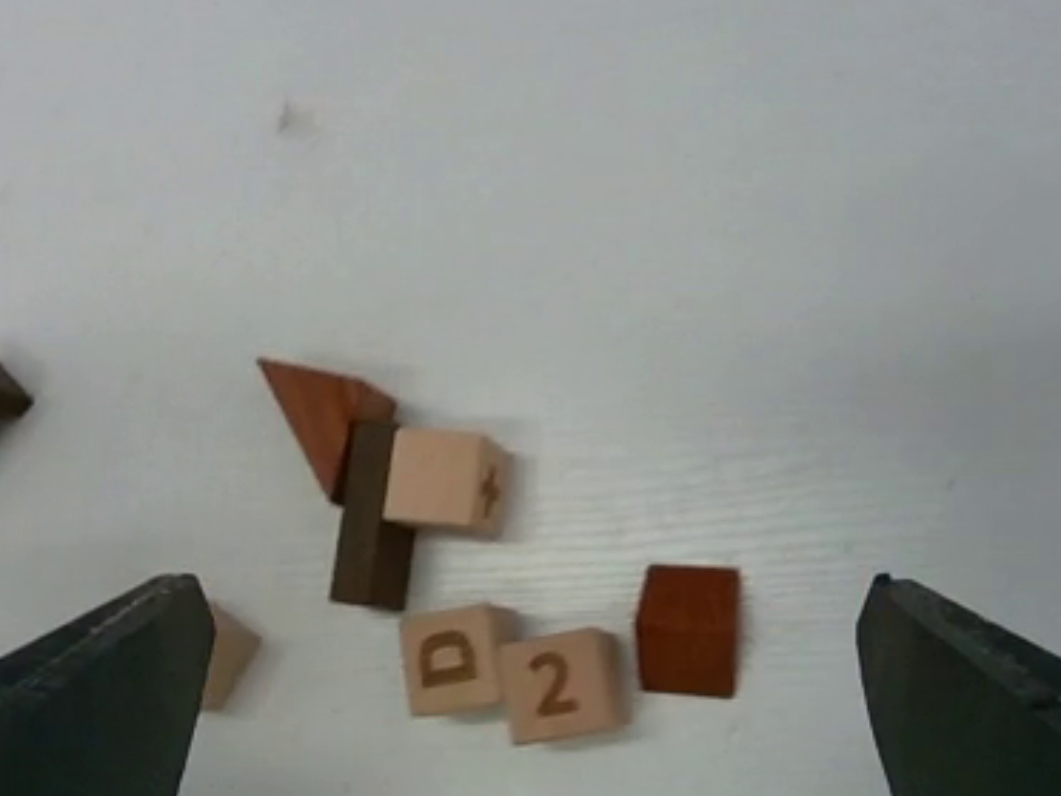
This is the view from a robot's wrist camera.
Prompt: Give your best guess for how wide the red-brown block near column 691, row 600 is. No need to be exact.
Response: I'd say 29 millimeters.

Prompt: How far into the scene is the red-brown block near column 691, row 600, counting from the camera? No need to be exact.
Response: About 339 millimeters.

